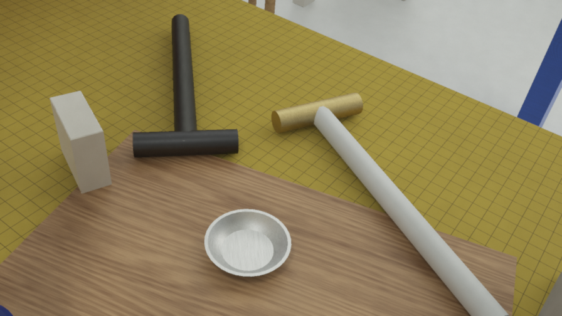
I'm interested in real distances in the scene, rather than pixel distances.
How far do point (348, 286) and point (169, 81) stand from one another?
1.193 feet

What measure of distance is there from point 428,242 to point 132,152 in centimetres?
32.0

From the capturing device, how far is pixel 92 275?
0.48 m

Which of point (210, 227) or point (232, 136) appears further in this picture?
point (232, 136)

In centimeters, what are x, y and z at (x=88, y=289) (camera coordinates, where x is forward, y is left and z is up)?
(47.0, 16.2, -11.1)

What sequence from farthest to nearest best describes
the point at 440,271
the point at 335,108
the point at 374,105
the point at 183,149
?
1. the point at 374,105
2. the point at 335,108
3. the point at 183,149
4. the point at 440,271

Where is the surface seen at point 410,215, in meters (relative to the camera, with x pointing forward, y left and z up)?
(0.531, -0.123, -0.055)

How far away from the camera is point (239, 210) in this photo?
1.737ft

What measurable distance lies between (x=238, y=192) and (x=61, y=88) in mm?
278

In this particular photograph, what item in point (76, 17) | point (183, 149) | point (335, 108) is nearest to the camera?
point (183, 149)

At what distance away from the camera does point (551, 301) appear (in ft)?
1.46

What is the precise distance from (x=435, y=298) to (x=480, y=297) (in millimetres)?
40

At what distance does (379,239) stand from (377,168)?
0.08m

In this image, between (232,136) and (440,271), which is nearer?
(440,271)

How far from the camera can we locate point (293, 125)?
2.094ft

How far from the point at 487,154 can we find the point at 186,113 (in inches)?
13.82

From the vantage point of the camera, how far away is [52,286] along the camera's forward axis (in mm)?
469

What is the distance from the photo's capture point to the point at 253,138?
0.64 meters

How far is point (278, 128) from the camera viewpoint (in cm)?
64.2

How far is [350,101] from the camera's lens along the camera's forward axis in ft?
2.19

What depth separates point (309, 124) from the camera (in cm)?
65.1

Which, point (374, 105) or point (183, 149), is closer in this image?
point (183, 149)

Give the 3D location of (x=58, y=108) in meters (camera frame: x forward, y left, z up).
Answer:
(0.536, 0.214, 0.047)
